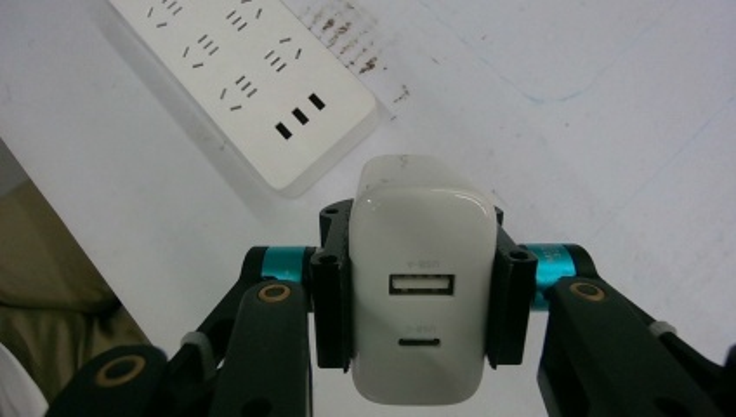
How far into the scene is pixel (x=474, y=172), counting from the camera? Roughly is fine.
about 25 centimeters
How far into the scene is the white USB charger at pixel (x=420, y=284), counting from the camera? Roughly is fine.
about 8 centimeters
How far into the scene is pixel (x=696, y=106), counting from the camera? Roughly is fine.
about 25 centimeters
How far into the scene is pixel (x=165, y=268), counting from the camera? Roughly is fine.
about 26 centimeters
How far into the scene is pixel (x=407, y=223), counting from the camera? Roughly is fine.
about 8 centimeters
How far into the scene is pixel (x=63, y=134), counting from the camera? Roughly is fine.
about 28 centimeters
